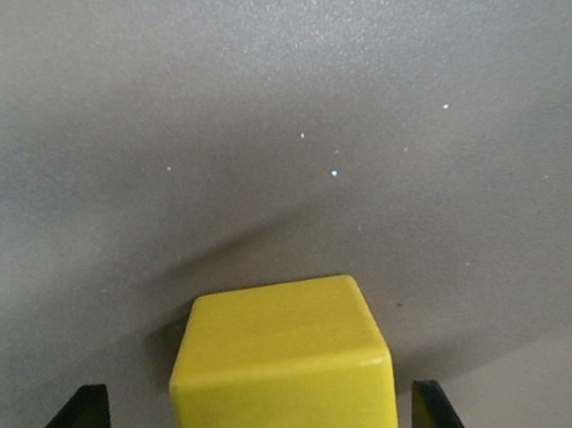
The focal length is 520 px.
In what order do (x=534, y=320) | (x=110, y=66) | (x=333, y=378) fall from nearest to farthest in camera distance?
(x=333, y=378)
(x=110, y=66)
(x=534, y=320)

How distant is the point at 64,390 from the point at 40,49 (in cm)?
11.0

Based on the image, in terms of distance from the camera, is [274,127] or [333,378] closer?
[333,378]

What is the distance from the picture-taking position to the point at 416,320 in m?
0.171

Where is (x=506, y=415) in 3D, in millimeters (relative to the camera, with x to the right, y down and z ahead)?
(78, 72, 181)

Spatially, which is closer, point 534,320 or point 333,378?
point 333,378

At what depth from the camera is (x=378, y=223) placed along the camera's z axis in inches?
6.40

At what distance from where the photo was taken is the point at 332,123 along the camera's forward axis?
0.507 ft

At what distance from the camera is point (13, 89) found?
149 mm

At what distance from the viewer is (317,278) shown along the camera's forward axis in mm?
168

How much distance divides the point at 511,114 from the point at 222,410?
0.392 feet

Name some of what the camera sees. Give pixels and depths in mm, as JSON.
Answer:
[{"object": "yellow block", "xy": [286, 398], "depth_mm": 128}]

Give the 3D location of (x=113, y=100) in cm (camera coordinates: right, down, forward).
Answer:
(-5.1, -3.4, 15.1)

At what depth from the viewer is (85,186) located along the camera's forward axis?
15.7 centimetres

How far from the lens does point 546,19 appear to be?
5.86 inches

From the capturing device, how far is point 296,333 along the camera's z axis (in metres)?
0.141

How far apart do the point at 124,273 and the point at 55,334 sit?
0.032 metres

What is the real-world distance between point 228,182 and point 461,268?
80 millimetres
